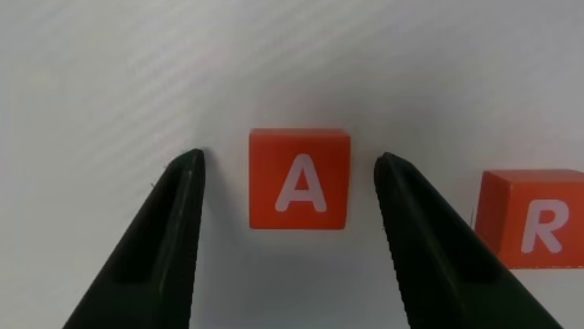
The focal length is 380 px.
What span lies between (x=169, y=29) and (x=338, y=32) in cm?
5.2

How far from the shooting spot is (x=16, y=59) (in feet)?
0.37

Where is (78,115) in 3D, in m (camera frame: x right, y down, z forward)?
(-0.070, -0.016, 0.119)

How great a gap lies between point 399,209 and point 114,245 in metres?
0.10

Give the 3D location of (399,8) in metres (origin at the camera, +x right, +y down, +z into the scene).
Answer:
(0.032, -0.047, 0.120)

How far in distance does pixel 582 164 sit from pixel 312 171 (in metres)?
0.09

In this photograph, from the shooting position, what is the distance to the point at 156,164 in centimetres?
12.5

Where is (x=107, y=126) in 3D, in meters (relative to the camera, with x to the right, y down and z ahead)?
(-0.061, -0.013, 0.121)

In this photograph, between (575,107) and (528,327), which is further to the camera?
(575,107)

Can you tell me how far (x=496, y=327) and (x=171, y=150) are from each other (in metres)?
0.10

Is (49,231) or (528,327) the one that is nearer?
(528,327)

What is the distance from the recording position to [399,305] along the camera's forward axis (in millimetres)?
144

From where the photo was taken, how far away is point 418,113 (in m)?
0.13

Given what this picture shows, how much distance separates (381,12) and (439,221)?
64mm

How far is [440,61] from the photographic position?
12.5cm

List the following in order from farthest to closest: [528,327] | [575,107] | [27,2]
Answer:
[575,107] → [27,2] → [528,327]

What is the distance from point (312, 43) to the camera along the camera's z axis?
12.0cm

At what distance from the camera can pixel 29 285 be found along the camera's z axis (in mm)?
131

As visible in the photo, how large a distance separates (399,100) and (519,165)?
0.155 ft

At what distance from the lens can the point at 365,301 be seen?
0.468ft

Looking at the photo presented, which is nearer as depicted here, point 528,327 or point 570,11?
point 528,327

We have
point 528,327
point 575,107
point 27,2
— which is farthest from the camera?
point 575,107

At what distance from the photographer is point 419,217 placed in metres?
0.10
